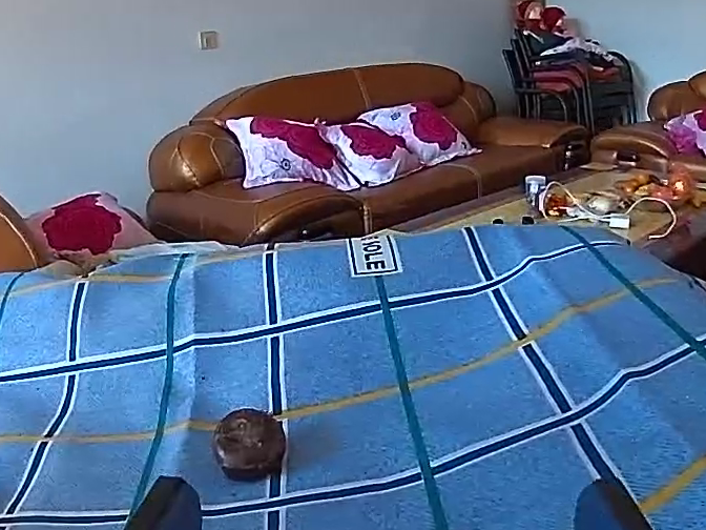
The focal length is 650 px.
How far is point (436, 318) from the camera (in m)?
0.44
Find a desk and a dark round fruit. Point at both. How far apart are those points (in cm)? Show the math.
Desk: at (482, 434), depth ≈ 32.8 cm
Dark round fruit: at (249, 443), depth ≈ 33.2 cm
Offset across the image ≈ 12.2 cm
Depth offset = 33.2 − 32.8 = 0.4 cm
Total distance = √(offset across the image² + depth offset²) = √(12.2² + 0.4²) = 12.2 cm
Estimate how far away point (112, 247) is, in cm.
198.6
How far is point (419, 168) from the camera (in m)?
2.83
